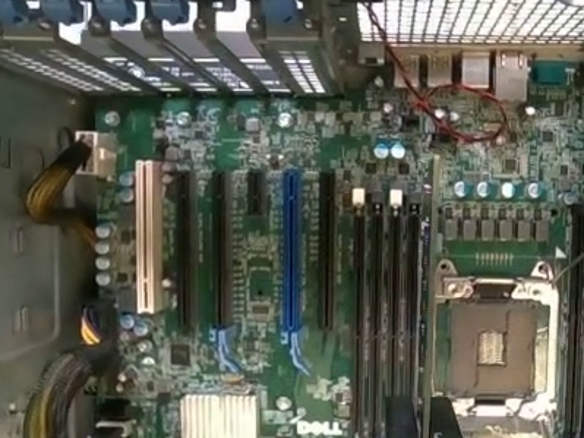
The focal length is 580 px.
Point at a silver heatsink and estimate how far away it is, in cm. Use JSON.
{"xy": [221, 428], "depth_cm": 33.7}
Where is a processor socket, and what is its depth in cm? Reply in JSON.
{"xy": [492, 349], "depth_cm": 33.5}
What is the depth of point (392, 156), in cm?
32.2
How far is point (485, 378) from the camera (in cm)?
33.5
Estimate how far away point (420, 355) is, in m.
0.336
